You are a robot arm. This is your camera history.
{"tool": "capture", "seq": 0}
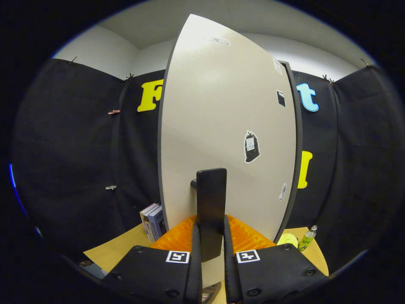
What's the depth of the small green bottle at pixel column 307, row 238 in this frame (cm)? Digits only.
38.6
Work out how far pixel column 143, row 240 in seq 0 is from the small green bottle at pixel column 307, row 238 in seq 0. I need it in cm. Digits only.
86.8
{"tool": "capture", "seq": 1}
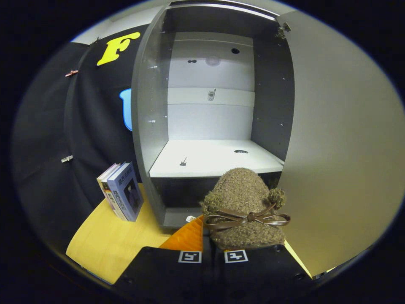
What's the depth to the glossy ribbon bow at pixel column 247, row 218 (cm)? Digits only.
9.8
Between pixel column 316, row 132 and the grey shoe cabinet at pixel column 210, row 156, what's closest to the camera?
pixel column 316, row 132
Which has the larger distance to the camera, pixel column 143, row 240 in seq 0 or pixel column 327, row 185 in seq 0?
pixel column 327, row 185 in seq 0
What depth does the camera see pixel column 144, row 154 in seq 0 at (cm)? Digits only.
90.6
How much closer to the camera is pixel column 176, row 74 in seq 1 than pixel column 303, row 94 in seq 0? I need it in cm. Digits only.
29.7
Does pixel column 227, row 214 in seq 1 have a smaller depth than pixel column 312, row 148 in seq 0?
yes
